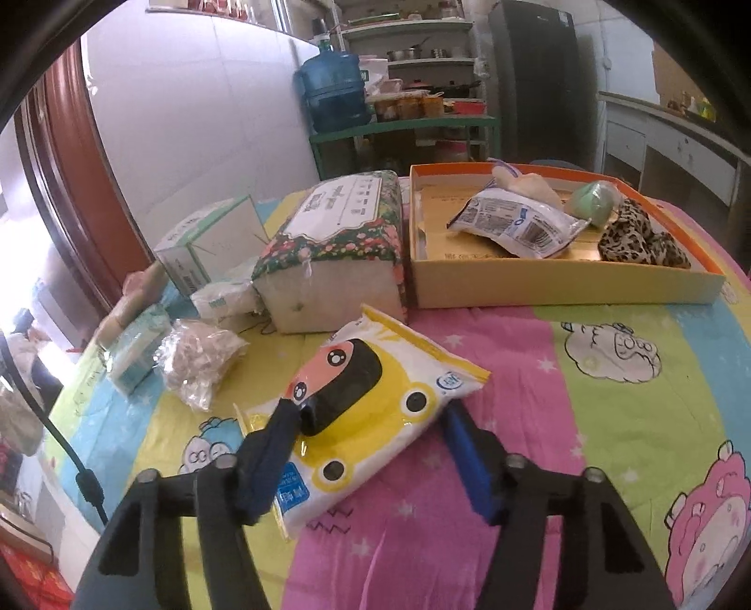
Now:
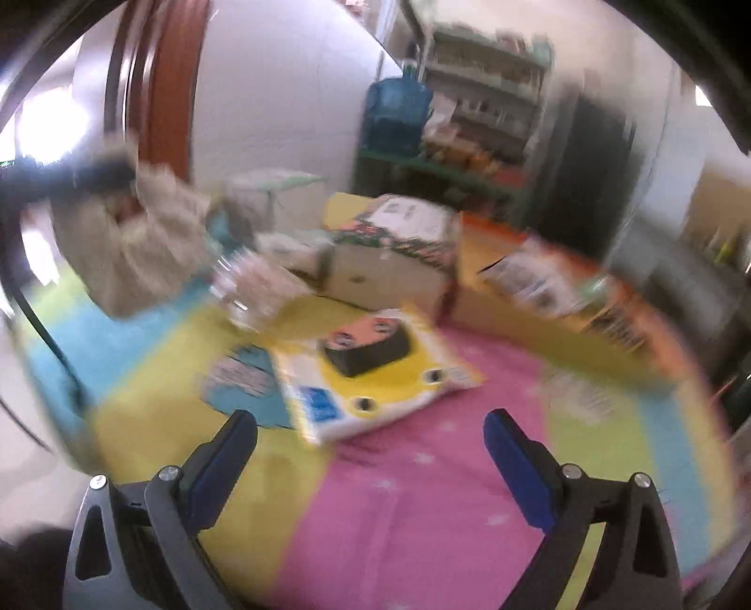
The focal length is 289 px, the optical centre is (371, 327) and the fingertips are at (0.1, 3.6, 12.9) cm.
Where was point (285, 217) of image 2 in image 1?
[223, 255]
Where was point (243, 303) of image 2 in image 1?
[187, 381]
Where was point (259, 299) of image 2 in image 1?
[196, 374]
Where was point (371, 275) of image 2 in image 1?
[306, 297]
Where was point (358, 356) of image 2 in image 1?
[315, 406]
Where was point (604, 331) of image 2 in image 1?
[616, 251]
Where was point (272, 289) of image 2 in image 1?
[203, 359]
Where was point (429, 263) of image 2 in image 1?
[364, 256]
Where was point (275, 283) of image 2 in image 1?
[205, 351]
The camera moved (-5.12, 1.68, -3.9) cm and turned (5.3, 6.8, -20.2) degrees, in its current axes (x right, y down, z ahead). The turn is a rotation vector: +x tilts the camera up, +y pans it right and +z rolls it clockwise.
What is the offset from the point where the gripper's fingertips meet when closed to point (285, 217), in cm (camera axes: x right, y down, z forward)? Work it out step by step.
Same point in image 1: (223, 255)
Lens distortion: too large to triangulate
Depth ≈ 24.7 cm
Right of the camera ≈ -8.0 cm
Down from the camera ≈ -10.3 cm
From the fingertips = (right, down, depth) − fingertips = (-8.0, -10.3, 24.7) − (0.1, 3.6, 12.9) = (-8.1, -13.9, 11.8) cm
If I closed now, would that point be between the fingertips? no
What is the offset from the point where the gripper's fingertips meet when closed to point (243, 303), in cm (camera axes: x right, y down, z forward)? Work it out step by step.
Same point in image 1: (187, 381)
Lens distortion: too large to triangulate
Depth ≈ 16.2 cm
Right of the camera ≈ -7.7 cm
Down from the camera ≈ -1.5 cm
From the fingertips = (right, down, depth) − fingertips = (-7.7, -1.5, 16.2) − (0.1, 3.6, 12.9) = (-7.8, -5.1, 3.3) cm
If I closed now, would that point be between the fingertips? no
